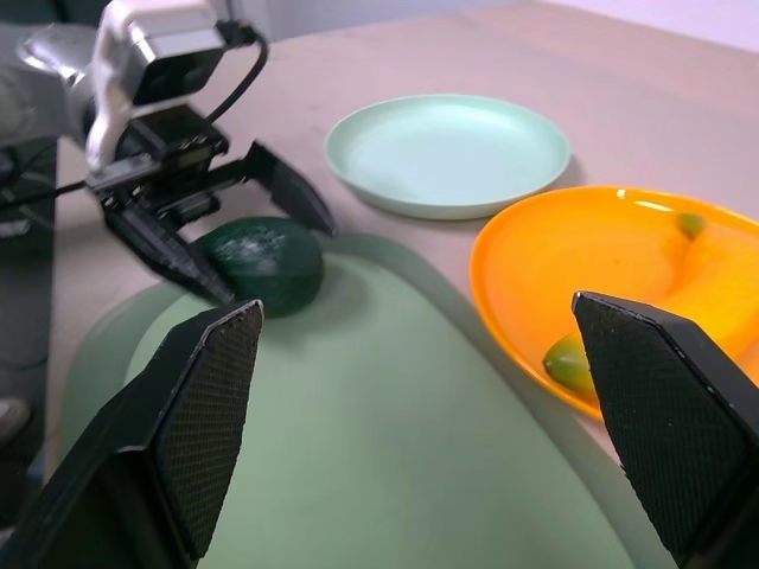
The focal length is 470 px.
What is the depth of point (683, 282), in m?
0.24
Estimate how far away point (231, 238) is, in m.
0.23
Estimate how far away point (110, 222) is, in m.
0.23
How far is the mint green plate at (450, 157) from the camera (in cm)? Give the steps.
True size: about 18.2 cm
Endpoints: (326, 157), (569, 157)
Size in pixels = 569 - 326 = 243 px
Depth = focal length * true size / size in pixels = 470 * 18.2 / 243 = 35.2 cm
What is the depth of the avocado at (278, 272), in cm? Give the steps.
True size: about 5.5 cm
Endpoints: (240, 219), (304, 307)
Size in pixels = sqrt((304 - 240)^2 + (307 - 219)^2) = 109 px
Depth = focal length * true size / size in pixels = 470 * 5.5 / 109 = 23.7 cm
